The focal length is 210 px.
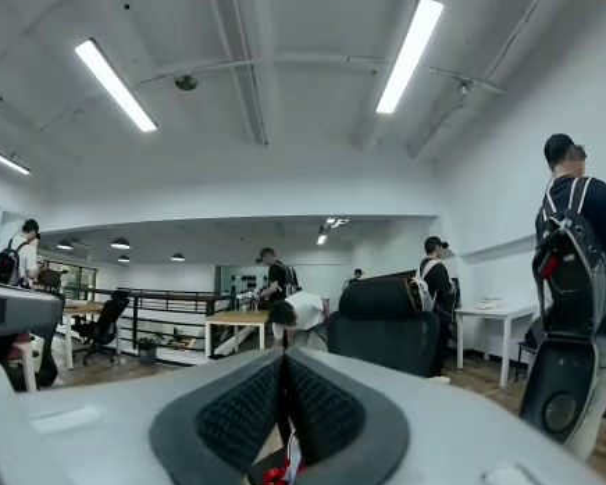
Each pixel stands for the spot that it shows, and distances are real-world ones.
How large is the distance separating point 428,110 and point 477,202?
4.614 ft

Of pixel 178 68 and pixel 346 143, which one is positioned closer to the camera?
pixel 178 68

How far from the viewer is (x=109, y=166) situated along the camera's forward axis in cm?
297.4

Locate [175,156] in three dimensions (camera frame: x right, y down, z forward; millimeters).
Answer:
(-2138, -1487, 3056)

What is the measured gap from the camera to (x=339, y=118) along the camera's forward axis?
9.234ft

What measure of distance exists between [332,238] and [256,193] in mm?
2689

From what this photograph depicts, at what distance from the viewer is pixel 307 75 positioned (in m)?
2.085

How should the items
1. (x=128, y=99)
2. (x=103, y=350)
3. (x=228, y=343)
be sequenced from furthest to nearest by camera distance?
(x=228, y=343) > (x=103, y=350) > (x=128, y=99)

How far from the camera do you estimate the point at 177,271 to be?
4.474m

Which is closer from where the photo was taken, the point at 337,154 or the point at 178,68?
the point at 178,68

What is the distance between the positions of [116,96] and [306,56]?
183.1 centimetres

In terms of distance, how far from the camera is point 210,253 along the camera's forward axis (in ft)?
15.164

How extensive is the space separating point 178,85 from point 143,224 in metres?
2.418

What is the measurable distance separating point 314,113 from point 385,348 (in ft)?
9.692

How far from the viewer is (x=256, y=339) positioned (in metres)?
4.319

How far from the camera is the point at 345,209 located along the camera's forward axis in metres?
3.000

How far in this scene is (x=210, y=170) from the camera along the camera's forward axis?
119.55 inches

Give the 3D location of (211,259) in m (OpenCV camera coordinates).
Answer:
(-2.111, 0.388, 4.591)

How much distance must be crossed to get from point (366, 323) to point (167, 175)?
11.772ft

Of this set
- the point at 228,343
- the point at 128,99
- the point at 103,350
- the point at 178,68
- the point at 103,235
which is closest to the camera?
the point at 128,99

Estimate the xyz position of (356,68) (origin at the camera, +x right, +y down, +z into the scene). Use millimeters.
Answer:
(647, -1981, 1992)

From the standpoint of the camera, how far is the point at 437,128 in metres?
2.504

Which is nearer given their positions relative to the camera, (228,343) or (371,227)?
(228,343)
